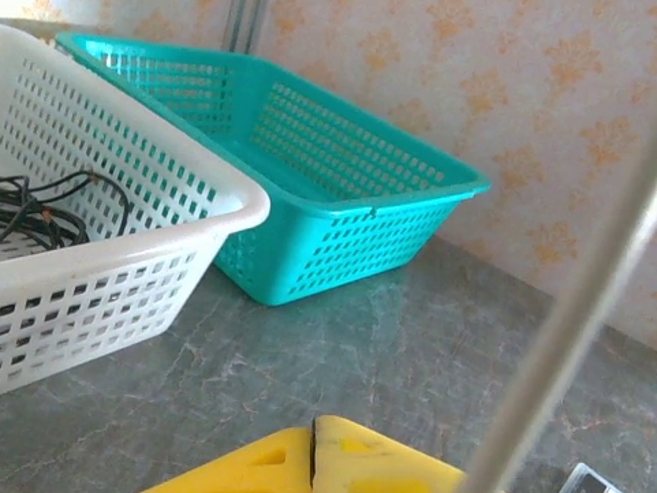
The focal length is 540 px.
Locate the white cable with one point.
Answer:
(596, 250)

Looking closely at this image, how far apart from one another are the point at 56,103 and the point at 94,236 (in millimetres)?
116

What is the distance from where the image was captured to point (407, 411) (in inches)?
13.60

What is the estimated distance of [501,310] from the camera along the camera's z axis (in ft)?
1.662

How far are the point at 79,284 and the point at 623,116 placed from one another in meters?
0.537

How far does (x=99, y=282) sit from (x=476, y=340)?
1.023 ft

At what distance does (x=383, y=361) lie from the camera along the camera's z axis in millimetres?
384

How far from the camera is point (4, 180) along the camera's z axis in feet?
1.282

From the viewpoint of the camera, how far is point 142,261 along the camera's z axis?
0.734ft

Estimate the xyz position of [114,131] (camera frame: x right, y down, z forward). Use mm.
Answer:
(-149, -79, 368)

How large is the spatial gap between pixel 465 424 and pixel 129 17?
0.549m

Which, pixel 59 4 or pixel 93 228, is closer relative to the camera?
pixel 93 228

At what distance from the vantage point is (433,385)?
0.377m

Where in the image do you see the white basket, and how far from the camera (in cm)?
[157, 195], 34.6 cm

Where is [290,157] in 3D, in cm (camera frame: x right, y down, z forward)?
(-4.5, -10.3, 62.8)

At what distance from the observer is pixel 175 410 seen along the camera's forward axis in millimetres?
288

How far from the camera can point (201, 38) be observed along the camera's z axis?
70.5 cm

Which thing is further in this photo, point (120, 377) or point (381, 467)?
point (120, 377)

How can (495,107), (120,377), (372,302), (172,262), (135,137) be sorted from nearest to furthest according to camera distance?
(172,262) < (120,377) < (135,137) < (372,302) < (495,107)
